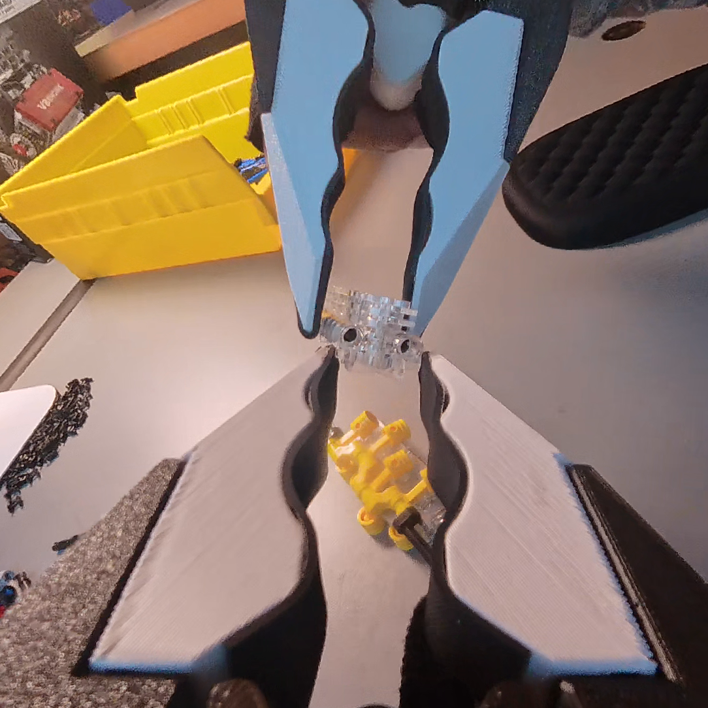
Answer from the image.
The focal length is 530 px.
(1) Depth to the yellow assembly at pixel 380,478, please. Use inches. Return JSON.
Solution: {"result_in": 8.3}
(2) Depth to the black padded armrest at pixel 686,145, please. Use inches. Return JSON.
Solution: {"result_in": 11.8}
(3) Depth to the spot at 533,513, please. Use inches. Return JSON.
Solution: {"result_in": 3.2}
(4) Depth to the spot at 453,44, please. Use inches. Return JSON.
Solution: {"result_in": 6.5}
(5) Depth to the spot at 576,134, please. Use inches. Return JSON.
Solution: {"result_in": 14.0}
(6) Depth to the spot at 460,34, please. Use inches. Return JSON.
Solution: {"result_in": 6.5}
